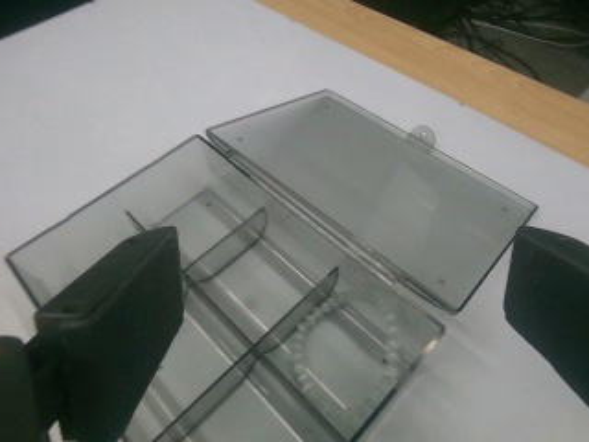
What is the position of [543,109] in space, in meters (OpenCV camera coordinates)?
(0.214, -0.096, 0.337)

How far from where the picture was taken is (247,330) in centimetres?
21.6

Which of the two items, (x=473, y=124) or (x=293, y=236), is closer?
(x=293, y=236)

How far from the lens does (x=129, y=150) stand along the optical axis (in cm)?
31.3

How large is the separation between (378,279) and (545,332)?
11.1cm

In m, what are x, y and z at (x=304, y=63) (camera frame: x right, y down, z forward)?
(0.009, -0.145, 0.369)

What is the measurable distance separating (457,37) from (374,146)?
154.9 cm

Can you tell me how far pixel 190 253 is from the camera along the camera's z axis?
25.2cm

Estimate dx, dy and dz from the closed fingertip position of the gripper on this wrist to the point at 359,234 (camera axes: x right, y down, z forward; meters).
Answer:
(0.031, 0.002, 0.141)

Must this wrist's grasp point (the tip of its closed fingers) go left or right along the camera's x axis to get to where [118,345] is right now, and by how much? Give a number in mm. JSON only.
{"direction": "left", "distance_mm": 40}

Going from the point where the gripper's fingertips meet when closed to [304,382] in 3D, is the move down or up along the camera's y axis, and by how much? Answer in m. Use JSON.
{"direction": "down", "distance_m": 0.072}

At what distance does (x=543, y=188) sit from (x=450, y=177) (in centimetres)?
6.3

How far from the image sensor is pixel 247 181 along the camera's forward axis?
23.6 centimetres

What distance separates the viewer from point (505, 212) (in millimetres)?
257

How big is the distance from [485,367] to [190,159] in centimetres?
20.8

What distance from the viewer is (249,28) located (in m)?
0.408

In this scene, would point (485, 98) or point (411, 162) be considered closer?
point (411, 162)

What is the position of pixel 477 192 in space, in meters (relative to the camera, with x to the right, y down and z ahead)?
(0.123, -0.019, 0.267)

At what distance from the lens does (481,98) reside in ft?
1.149

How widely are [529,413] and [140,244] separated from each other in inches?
7.97

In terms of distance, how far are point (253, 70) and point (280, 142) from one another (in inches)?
4.04

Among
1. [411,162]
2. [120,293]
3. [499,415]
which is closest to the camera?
[120,293]

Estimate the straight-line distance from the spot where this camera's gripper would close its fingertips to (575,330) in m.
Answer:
0.059

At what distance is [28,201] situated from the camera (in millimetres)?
287

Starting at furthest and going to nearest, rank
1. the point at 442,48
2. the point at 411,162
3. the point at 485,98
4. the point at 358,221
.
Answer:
the point at 442,48, the point at 485,98, the point at 411,162, the point at 358,221

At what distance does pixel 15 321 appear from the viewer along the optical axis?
0.233 metres

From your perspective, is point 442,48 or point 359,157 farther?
point 442,48
